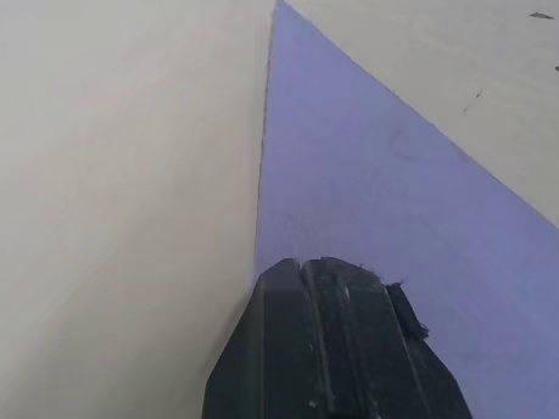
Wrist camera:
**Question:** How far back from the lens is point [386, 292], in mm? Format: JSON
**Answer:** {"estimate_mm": 74}

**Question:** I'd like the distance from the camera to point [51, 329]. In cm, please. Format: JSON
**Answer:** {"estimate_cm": 9.0}

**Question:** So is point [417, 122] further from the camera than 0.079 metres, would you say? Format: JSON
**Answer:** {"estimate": true}

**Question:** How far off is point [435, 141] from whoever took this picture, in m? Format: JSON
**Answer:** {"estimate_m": 0.118}

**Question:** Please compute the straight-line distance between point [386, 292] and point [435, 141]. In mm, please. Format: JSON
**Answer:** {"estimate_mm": 57}

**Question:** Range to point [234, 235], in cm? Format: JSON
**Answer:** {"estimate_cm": 10.2}

